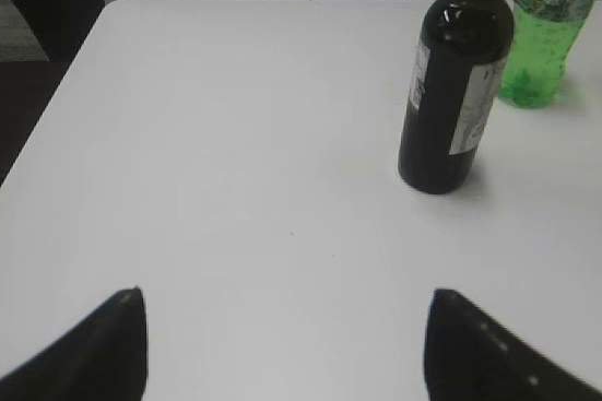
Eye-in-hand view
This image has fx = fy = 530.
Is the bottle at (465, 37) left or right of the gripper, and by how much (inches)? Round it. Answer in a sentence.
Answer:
The off-center distance of the bottle at (465, 37) from the gripper centerline is 5 in to the right.
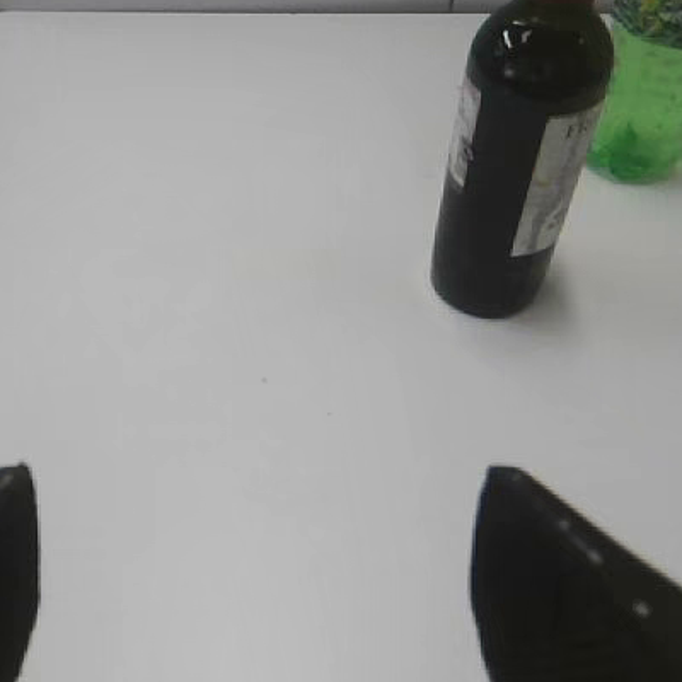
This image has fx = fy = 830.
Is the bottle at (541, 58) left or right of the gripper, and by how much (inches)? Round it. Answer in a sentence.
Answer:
The off-center distance of the bottle at (541, 58) from the gripper centerline is 5 in to the right.
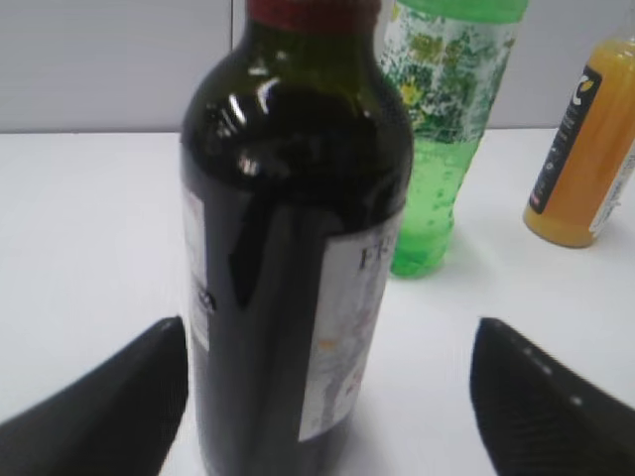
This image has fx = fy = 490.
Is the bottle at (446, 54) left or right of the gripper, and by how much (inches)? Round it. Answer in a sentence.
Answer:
The off-center distance of the bottle at (446, 54) from the gripper centerline is 2 in to the right.
